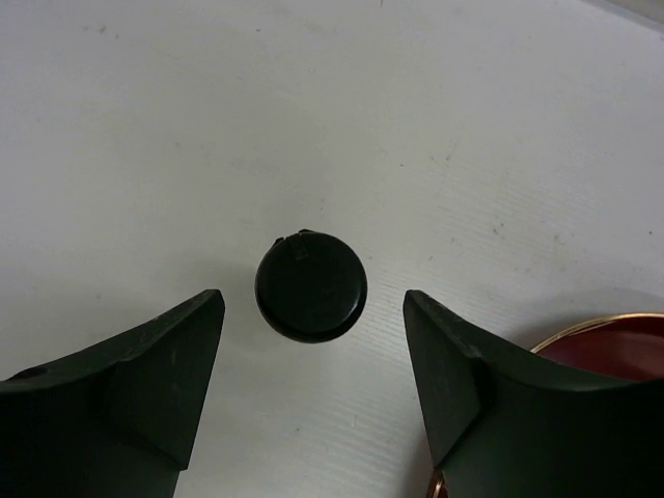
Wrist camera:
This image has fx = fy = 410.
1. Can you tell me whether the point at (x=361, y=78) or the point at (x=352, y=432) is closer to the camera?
The point at (x=352, y=432)
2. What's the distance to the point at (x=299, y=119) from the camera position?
About 27.0 centimeters
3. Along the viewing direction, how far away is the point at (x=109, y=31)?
About 26.7 centimeters
